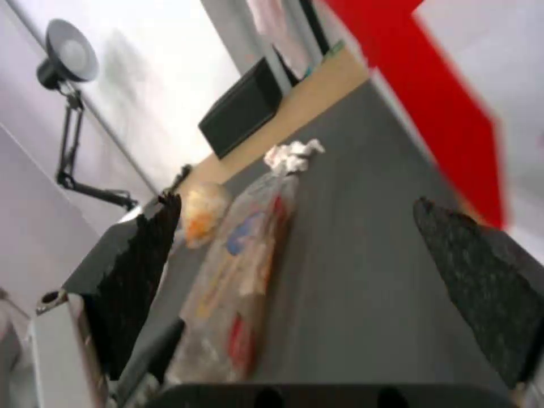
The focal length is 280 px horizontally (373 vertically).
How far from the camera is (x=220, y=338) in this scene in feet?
0.792

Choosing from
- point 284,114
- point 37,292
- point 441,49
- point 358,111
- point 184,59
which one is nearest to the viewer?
point 441,49

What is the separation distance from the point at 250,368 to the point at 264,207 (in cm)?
13.5

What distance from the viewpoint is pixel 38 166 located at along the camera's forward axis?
44.65 inches

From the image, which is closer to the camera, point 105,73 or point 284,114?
point 284,114

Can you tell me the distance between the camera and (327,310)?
0.773 feet

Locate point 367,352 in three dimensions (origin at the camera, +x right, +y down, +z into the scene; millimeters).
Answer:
(65, 78, 192)

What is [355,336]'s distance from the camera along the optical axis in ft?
0.672

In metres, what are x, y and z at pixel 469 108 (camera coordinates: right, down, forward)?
(0.087, -0.032, 0.122)

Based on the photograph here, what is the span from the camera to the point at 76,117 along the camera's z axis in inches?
34.02

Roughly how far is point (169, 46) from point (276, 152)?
1.825ft

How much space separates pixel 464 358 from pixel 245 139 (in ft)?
2.115

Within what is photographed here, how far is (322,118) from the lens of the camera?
492 mm

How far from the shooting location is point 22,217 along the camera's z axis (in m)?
1.028

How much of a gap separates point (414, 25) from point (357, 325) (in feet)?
0.513

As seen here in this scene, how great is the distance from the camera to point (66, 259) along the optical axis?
1095 mm

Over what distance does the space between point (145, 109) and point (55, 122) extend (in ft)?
1.251

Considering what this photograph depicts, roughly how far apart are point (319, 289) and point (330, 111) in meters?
0.303

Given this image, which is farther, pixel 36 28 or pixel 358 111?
pixel 36 28

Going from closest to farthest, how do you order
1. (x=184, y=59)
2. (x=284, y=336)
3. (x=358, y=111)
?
(x=284, y=336), (x=358, y=111), (x=184, y=59)

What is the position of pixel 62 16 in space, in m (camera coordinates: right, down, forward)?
(-0.645, -0.430, 0.834)

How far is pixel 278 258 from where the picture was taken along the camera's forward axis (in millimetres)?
328

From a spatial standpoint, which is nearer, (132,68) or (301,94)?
(301,94)
